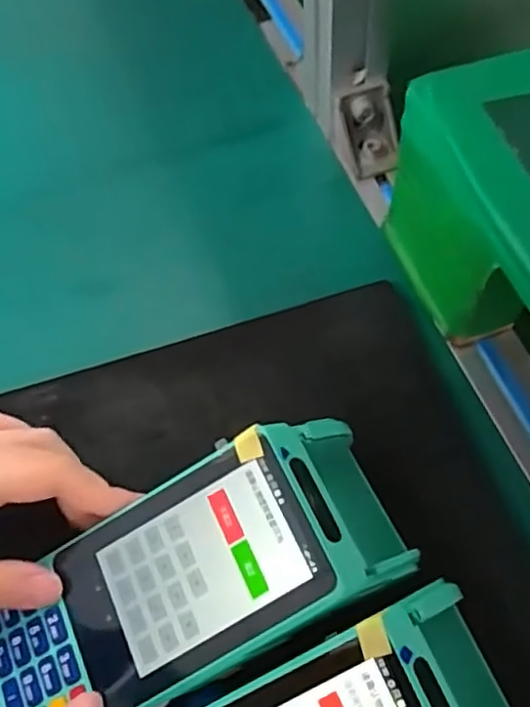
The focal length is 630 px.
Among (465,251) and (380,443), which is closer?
(465,251)

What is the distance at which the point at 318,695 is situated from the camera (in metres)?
0.213

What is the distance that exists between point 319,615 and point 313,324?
171 mm

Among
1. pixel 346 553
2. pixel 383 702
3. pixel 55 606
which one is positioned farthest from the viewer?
pixel 55 606

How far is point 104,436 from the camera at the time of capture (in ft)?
1.070

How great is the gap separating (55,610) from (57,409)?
107 mm

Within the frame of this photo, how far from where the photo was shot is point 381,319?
0.348 metres

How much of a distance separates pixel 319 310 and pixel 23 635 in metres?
0.210

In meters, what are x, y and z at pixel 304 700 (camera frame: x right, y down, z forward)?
(0.014, 0.122, 0.214)

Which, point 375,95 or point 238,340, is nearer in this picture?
point 238,340

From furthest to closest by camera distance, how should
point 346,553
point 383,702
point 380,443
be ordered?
1. point 380,443
2. point 346,553
3. point 383,702

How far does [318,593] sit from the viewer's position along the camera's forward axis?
22.4cm

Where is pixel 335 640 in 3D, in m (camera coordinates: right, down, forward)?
(0.025, 0.102, 0.217)

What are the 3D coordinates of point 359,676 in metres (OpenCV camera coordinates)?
(0.033, 0.112, 0.211)

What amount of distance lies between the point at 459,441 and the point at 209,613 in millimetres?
158

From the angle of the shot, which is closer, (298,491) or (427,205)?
(298,491)

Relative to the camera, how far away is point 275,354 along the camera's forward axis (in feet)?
1.131

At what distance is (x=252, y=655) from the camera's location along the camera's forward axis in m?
0.225

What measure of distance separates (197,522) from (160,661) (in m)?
0.052

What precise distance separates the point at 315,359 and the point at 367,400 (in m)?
0.036

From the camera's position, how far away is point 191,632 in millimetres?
236

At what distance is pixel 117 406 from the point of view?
33.3 centimetres

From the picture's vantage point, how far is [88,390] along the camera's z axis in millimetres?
338
